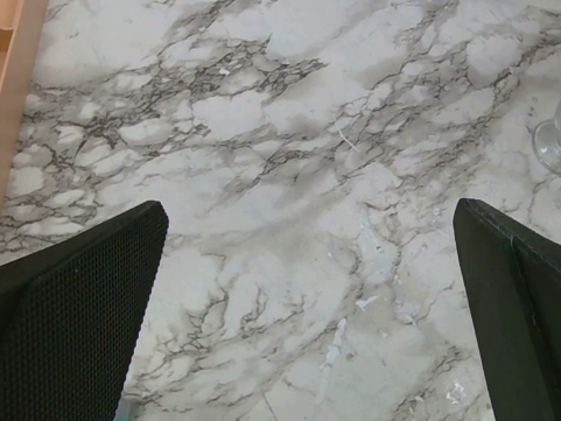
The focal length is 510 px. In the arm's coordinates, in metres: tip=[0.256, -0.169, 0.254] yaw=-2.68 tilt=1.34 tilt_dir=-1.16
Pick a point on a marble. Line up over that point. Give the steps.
Marble: at (309, 60)
Going straight down, the gripper lands at: (256, 321)
Offset right in the image ≈ 0.034 m
Offset up in the image ≈ 0.225 m
Image right, in the arm's axes = (cos(yaw), sin(yaw)) = (cos(-2.68), sin(-2.68)) = (-0.895, -0.445)
Image up, in the arm's axes = (-sin(yaw), cos(yaw)) = (0.445, -0.895)
Move = offset right · image right + offset up · image up = 0.034 · (-0.895, -0.445) + 0.225 · (0.445, -0.895) = (0.070, -0.217) m
New position = tip + move = (0.256, -0.169) + (0.070, -0.217) = (0.326, -0.386) m
Length of the move = √(0.070² + (-0.217)²) = 0.228 m
Lined up before the move (within 0.02 m)? 0.228 ≥ 0.02, so no
